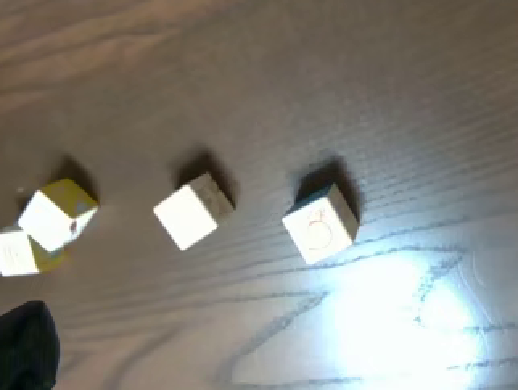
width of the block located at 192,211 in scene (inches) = 1.5
